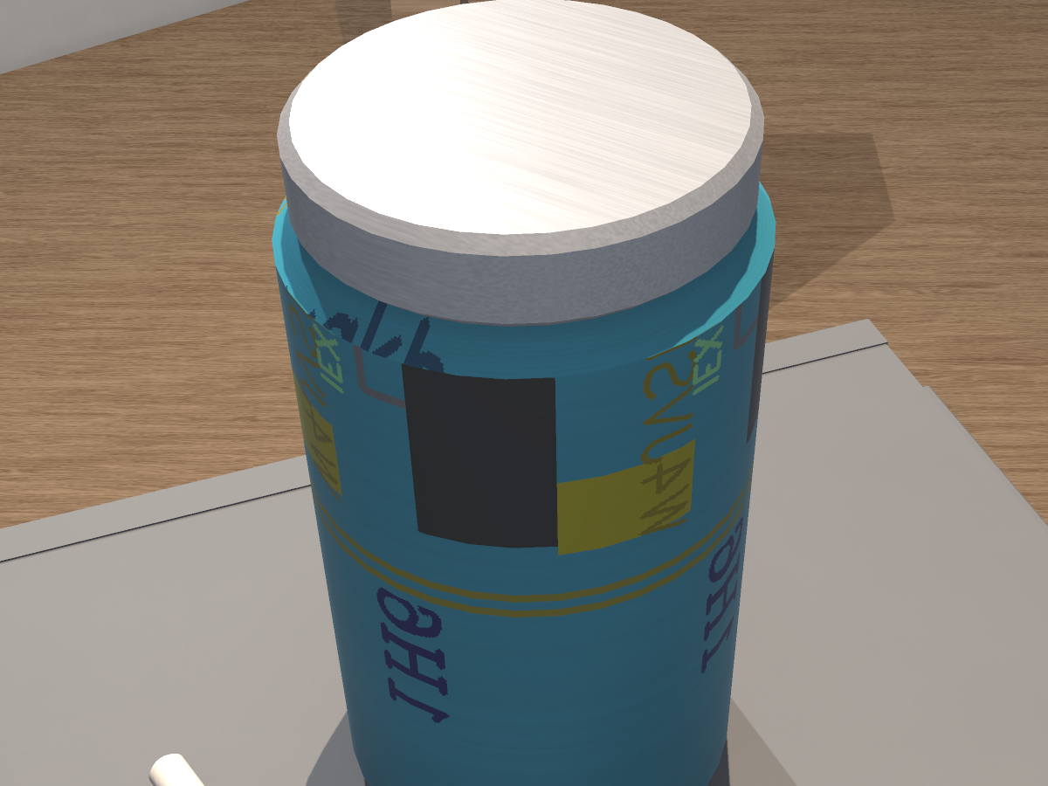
[INFO] depth difference (the surface at [909, 146] farther than the surface at [372, 640]): 269.5cm
[INFO] 3D dist the jar near [528, 386] to the surface at [524, 756]: 8.2cm
[INFO] estimated depth of the surface at [333, 694]: 32.2cm
[INFO] closer: the jar near [528, 386] or the surface at [486, 26]: The jar near [528, 386]
[INFO] the surface at [524, 756] depth from viewpoint: 26.0cm
[INFO] the surface at [783, 284] depth from viewpoint: 262.5cm
